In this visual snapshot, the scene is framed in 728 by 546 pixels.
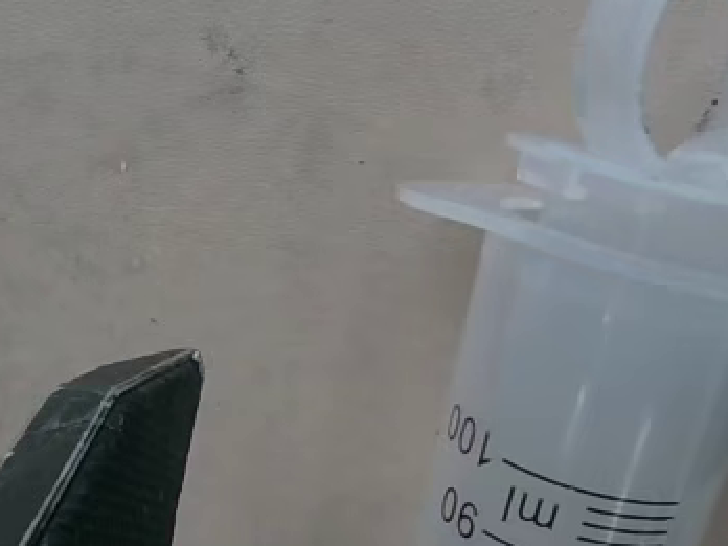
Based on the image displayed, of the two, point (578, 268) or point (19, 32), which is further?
point (19, 32)

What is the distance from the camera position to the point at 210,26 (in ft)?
0.410

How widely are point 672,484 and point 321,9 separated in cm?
8.1

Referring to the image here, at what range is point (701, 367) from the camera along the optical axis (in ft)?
0.298

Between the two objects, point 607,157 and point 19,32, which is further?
point 19,32

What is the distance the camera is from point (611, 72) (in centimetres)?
9.1

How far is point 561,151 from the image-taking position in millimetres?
92

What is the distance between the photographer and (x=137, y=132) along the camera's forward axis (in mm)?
129

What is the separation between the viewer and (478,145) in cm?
12.2

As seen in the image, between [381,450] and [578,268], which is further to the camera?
[381,450]

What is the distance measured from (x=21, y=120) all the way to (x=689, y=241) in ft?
0.326

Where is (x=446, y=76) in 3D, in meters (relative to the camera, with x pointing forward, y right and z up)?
(0.121, 0.012, 0.028)

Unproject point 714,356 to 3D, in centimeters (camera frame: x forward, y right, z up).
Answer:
(9.1, 3.9, -0.9)

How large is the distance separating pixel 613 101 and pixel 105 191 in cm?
7.8

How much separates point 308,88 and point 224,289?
33 millimetres

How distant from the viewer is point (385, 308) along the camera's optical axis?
0.417 ft

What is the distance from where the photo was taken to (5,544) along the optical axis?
61mm

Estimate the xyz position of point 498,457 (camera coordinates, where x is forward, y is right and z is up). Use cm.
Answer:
(9.8, 1.6, -2.2)

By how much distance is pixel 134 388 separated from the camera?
0.080m

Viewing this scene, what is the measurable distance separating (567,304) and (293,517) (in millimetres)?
65
